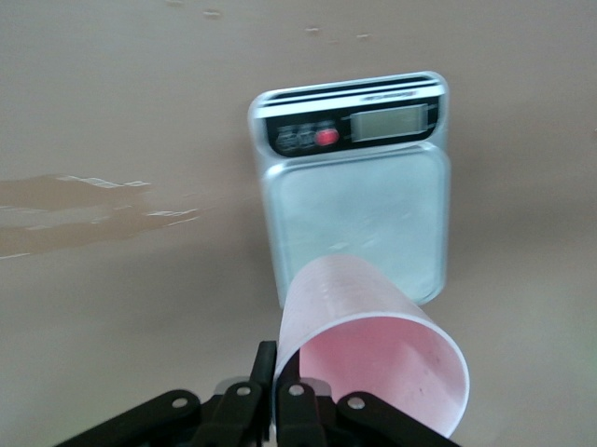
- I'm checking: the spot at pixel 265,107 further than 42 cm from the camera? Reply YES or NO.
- NO
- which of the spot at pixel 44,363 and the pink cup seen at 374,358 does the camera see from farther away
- the spot at pixel 44,363
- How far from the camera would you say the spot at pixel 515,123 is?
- 31.2 cm
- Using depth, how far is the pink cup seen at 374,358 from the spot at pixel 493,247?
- 23.8 cm
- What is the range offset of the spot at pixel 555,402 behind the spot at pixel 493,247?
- 11.2 cm
